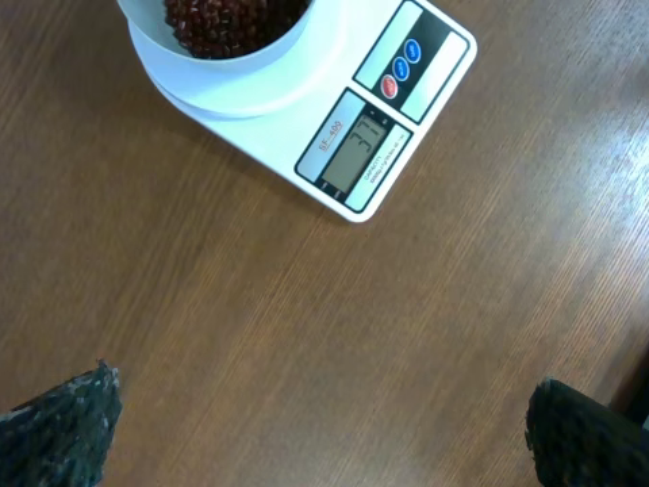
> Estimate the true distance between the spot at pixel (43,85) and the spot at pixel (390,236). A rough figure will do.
approximately 28 cm
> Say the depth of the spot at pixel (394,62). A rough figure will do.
approximately 29 cm
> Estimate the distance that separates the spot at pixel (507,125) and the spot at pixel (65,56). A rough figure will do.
approximately 33 cm
